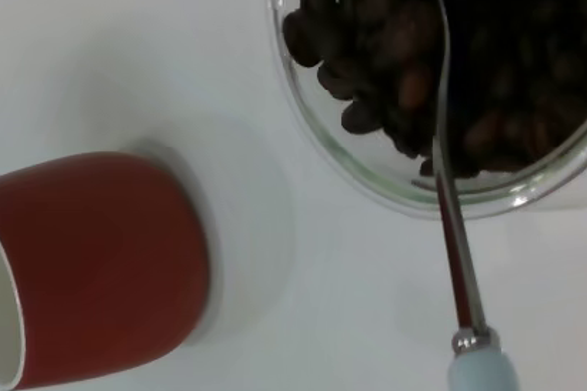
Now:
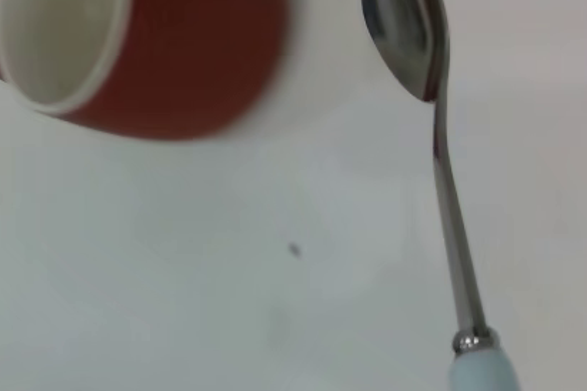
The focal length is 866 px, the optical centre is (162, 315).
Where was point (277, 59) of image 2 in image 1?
[211, 279]
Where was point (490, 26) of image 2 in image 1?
[370, 241]
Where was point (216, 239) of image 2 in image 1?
out of view
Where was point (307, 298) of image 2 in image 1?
out of view
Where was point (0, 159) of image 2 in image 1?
hidden
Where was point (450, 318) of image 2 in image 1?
out of view
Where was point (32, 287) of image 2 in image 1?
out of view
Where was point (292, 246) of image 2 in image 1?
out of view
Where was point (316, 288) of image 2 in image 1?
out of view
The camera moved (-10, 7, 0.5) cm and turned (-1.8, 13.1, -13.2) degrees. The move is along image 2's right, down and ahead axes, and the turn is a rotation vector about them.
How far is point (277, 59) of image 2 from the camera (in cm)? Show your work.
In image 1: (211, 279)
Lens distortion: small
Corrected for the turn = (211, 279) rotated by (1.8, -13.1, 13.2) degrees = (23, 241)
Parallax in x = 23 - 277 = -254 px
Pixels from centre = 23 - 162 = -139 px
Depth = (focal length × move right - pixels from centre × move ahead) / parallax = (866 × (-10) - (-139) × 0.5) / (-254) = (-8660 - (-69.5)) / (-254) = -8590.5 / (-254) = 33.8 cm
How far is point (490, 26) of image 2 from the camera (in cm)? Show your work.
In image 1: (370, 241)
Lens distortion: small
Corrected for the turn = (370, 241) rotated by (1.8, -13.1, 13.2) degrees = (184, 242)
Parallax in x = 184 - 490 = -306 px
Pixels from centre = 184 - 162 = 22 px
Depth = (focal length × move right - pixels from centre × move ahead) / parallax = (866 × (-10) - 22 × 0.5) / (-306) = (-8660 - 11) / (-306) = -8671 / (-306) = 28.3 cm
